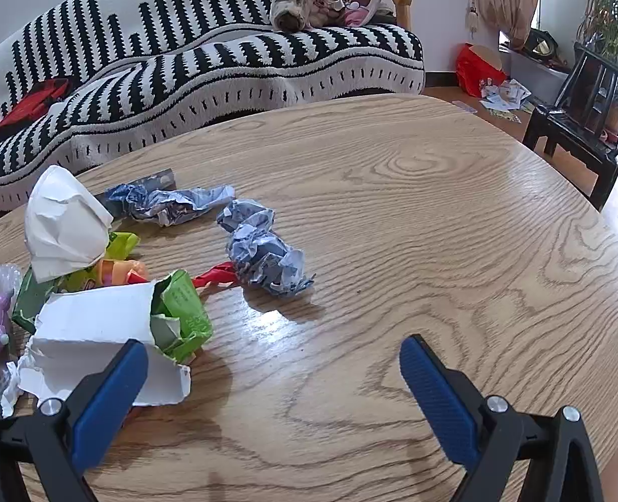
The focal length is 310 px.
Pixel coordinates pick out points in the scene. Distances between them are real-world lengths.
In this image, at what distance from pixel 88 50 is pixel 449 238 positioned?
1.367m

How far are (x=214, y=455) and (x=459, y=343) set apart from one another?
0.157 meters

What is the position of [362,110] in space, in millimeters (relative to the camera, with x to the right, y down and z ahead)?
(78, -196, 397)

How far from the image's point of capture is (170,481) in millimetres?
119

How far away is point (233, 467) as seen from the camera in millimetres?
129

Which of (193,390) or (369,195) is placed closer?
(193,390)

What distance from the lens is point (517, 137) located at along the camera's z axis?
4.205ft

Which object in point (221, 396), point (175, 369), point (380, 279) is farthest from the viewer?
point (380, 279)

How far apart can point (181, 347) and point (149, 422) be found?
0.193ft

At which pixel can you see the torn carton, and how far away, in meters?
(108, 328), 0.120 meters

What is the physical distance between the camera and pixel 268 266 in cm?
18.7

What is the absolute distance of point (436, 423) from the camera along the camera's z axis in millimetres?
81

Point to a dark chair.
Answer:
(589,113)

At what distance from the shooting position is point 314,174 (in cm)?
29.6

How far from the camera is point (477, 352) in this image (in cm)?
16.4

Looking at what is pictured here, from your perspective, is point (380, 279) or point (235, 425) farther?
point (380, 279)

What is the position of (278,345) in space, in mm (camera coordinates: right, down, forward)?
(-18, 57, 178)

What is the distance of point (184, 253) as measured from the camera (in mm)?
234

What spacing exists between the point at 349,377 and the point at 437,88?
2102 millimetres
